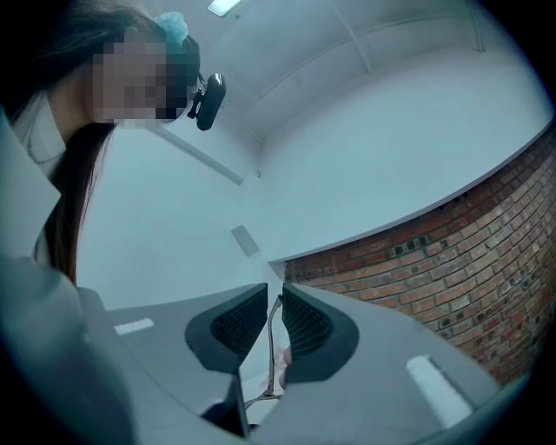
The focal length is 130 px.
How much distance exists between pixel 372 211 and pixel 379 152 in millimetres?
393

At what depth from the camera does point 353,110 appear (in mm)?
863

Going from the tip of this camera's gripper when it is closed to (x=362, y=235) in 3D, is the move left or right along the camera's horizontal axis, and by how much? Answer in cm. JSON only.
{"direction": "right", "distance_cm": 41.8}

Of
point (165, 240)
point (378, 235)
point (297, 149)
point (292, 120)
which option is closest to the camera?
point (165, 240)

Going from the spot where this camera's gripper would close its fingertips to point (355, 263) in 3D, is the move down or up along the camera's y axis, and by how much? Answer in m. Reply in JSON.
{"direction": "down", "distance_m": 0.184}

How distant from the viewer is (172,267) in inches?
21.01

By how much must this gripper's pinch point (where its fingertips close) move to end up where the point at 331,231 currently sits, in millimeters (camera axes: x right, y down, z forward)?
(285, 6, 549)

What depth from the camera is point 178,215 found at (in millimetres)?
653

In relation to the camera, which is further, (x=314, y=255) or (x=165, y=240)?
(x=314, y=255)

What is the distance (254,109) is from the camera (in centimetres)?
144.0

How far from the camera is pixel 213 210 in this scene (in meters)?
0.857

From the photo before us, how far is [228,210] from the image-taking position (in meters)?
0.960

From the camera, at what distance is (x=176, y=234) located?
24.08 inches

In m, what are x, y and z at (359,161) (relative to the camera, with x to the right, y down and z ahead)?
(0.491, -0.359, 0.682)

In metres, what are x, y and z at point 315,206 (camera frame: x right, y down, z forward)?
(0.228, -0.085, 0.775)

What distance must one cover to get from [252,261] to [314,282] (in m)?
0.438

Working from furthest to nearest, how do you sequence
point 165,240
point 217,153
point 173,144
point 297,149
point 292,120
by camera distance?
1. point 292,120
2. point 297,149
3. point 217,153
4. point 173,144
5. point 165,240

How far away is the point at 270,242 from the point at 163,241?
648 millimetres

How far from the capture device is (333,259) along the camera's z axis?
731 millimetres

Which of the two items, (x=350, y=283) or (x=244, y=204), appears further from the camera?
(x=244, y=204)

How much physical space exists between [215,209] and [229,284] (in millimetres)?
513

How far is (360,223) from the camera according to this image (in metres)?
0.570

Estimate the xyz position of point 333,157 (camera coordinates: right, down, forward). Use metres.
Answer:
(0.383, -0.437, 0.824)

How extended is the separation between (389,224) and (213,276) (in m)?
0.962

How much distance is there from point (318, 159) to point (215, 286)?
1100 millimetres

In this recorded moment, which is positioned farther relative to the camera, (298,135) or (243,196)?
(298,135)

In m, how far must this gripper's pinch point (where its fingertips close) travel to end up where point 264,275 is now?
0.763
